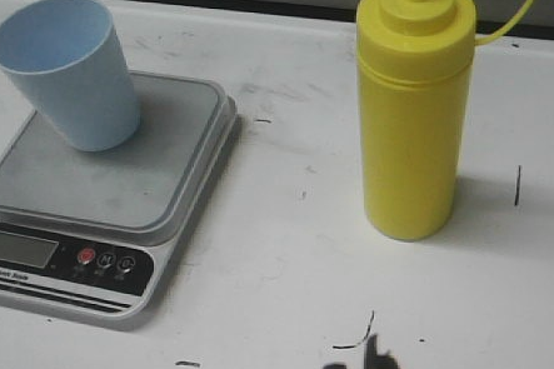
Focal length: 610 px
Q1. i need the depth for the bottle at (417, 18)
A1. Looks like 11.5 in.

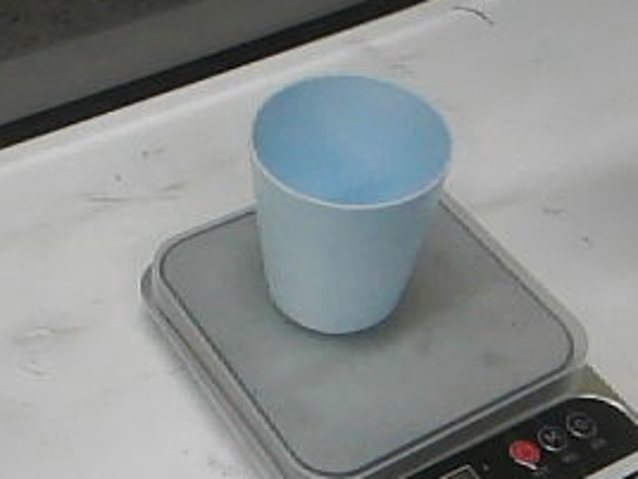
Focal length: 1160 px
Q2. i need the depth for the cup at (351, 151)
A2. Looks like 18.1 in.

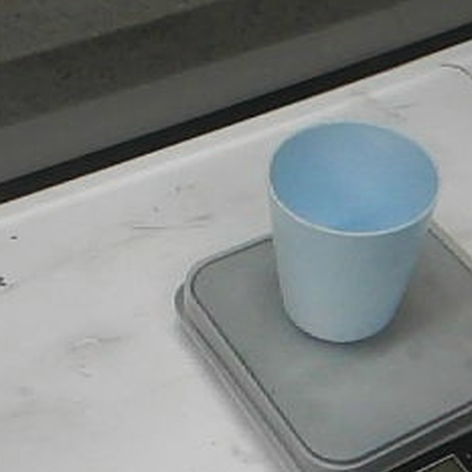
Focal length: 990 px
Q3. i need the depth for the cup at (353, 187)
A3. Looks like 18.1 in.

